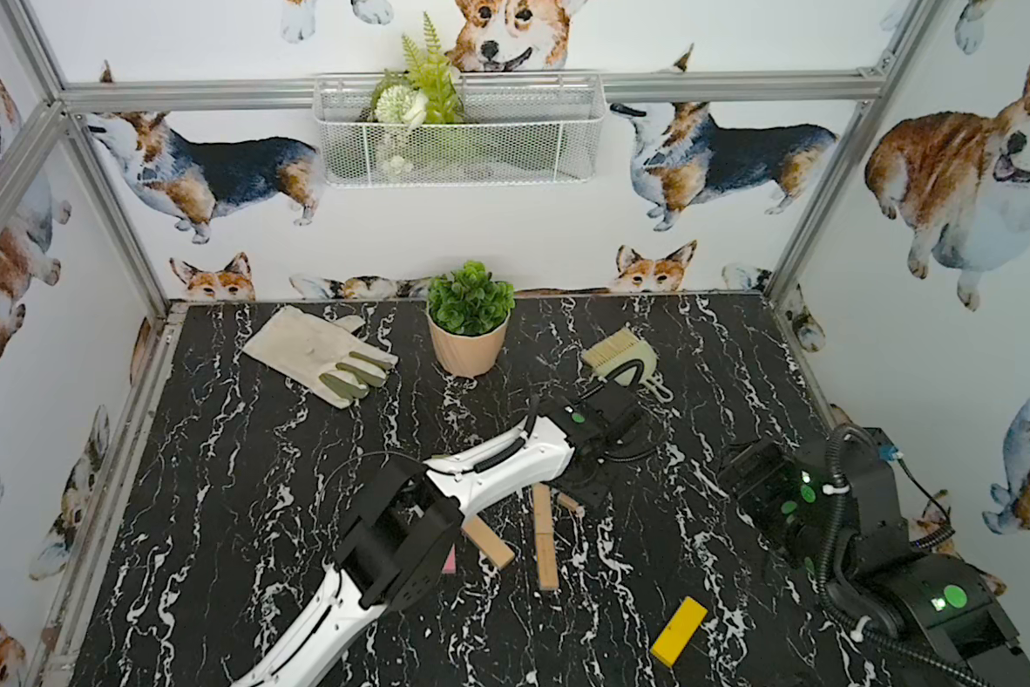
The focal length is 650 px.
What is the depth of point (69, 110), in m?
0.935
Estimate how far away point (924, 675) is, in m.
0.463
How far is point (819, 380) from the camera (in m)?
1.171
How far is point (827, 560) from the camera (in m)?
0.511
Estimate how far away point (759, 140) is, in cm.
104.5
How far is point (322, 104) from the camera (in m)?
0.935
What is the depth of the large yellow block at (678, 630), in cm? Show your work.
True span ≈ 9.4 cm
Edge pixels: (657, 659), (699, 601)
Span in the image = √((699 − 657)² + (659 − 601)²) = 72 px
Depth = focal length × true span / span in the image = 650 × 9.4 / 72 = 84.9 cm
